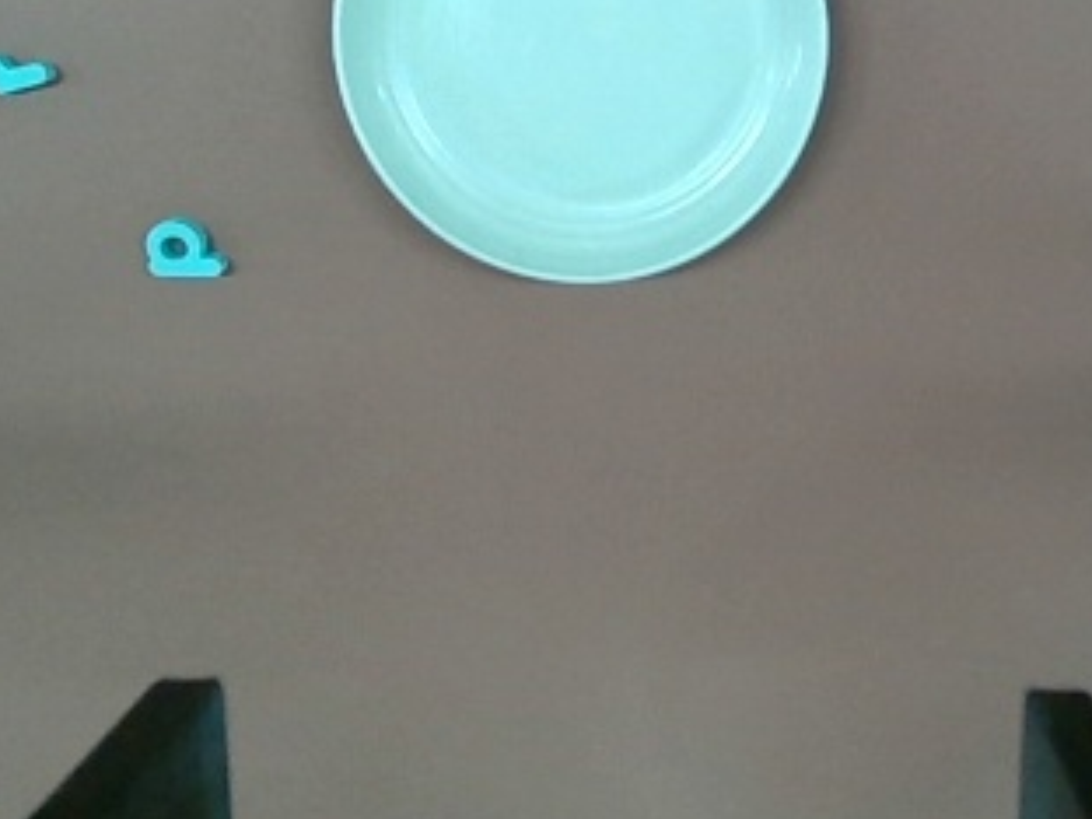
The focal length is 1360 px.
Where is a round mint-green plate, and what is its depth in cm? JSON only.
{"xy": [582, 1], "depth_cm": 55.9}
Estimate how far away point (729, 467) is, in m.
0.612
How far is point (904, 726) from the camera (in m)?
0.642
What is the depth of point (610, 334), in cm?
59.7
